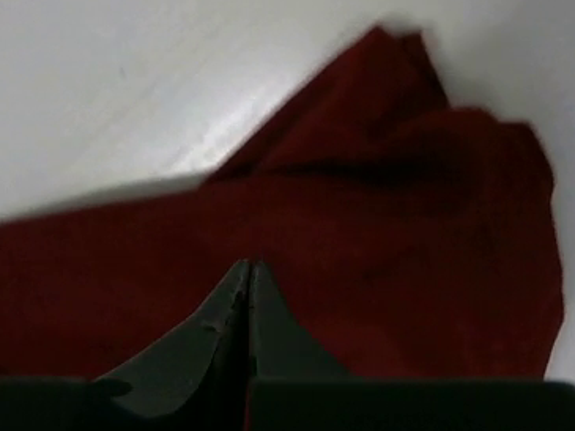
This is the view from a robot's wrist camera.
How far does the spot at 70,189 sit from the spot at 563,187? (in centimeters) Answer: About 17.6 centimeters
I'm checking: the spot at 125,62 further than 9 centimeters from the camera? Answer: Yep
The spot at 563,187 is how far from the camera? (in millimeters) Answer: About 196 millimeters
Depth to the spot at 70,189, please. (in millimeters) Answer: About 237 millimeters
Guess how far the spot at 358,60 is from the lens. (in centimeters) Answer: About 19.2 centimeters
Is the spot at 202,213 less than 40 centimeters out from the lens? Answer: Yep
